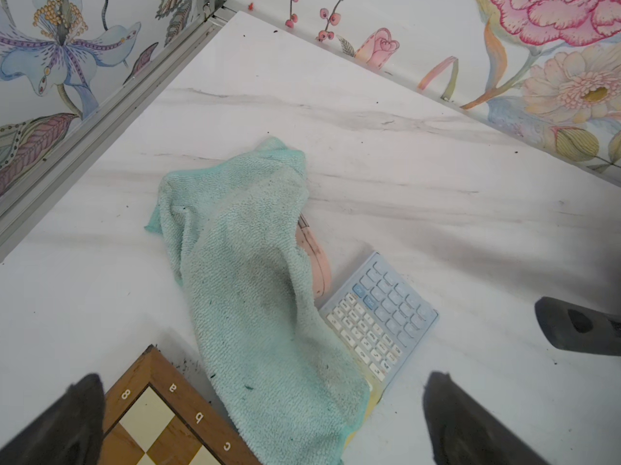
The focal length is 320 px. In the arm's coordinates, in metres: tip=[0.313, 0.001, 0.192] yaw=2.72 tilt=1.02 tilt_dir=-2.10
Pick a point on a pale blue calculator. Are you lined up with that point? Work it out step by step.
Pale blue calculator: at (377, 318)
Spot straight below the gripper: (231, 406)
Offset right in the picture ~ 0.126 m
Offset up in the picture ~ 0.064 m
Picture right, in the arm's axes = (cos(yaw), sin(yaw)) = (cos(2.72), sin(2.72)) = (-0.912, 0.409)
Picture up, in the arm's axes = (-sin(yaw), cos(yaw)) = (-0.409, -0.912)
Move = offset right * picture right + offset up * picture up = 0.126 * (-0.912, 0.409) + 0.064 * (-0.409, -0.912) = (-0.141, -0.007) m
Target = tip + move = (0.313, 0.001) + (-0.141, -0.007) = (0.172, -0.006) m
Length of the move = sqrt((-0.141)**2 + (-0.007)**2) = 0.141 m
Lined up (within 0.02 m)? 0.141 >= 0.02, so no
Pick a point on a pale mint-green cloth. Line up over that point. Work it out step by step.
Pale mint-green cloth: at (247, 287)
Spot straight below the gripper: (231, 406)
Offset right in the picture ~ 0.008 m
Offset up in the picture ~ 0.075 m
Picture right, in the arm's axes = (cos(yaw), sin(yaw)) = (cos(2.72), sin(2.72)) = (-0.912, 0.409)
Picture up, in the arm's axes = (-sin(yaw), cos(yaw)) = (-0.409, -0.912)
Move = offset right * picture right + offset up * picture up = 0.008 * (-0.912, 0.409) + 0.075 * (-0.409, -0.912) = (-0.038, -0.065) m
Target = tip + move = (0.313, 0.001) + (-0.038, -0.065) = (0.275, -0.064) m
Length of the move = sqrt((-0.038)**2 + (-0.065)**2) = 0.075 m
Already lined up (within 0.02 m)? 0.075 >= 0.02, so no
